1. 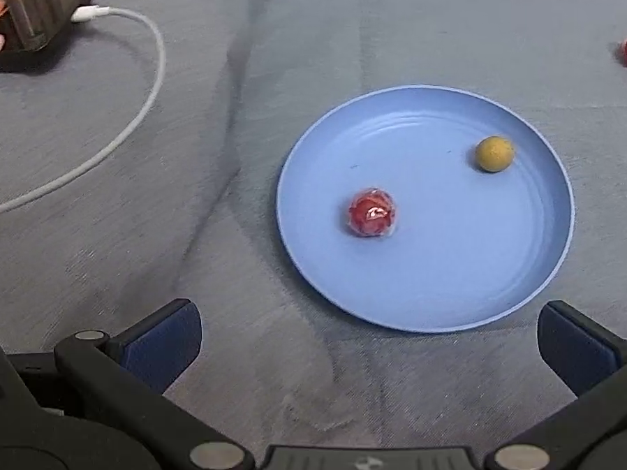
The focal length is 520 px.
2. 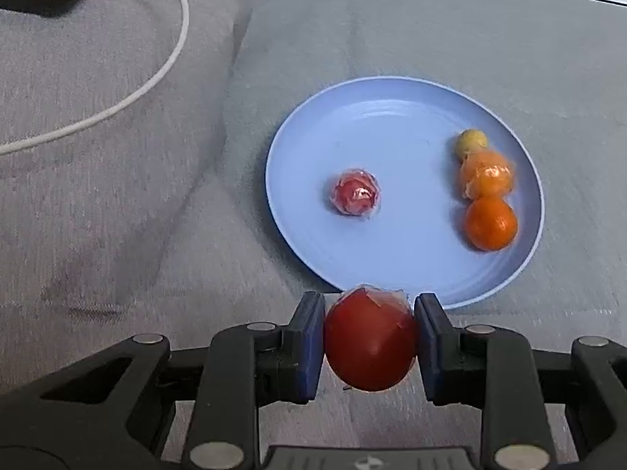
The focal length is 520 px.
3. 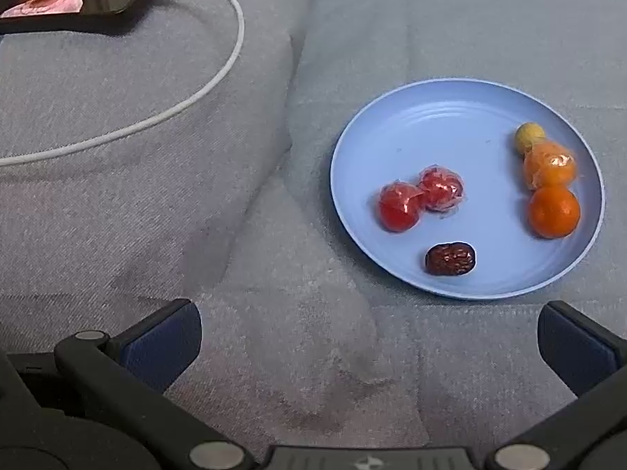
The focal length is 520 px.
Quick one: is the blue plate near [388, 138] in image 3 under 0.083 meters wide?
no
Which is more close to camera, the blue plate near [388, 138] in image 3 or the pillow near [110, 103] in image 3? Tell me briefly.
The pillow, I think.
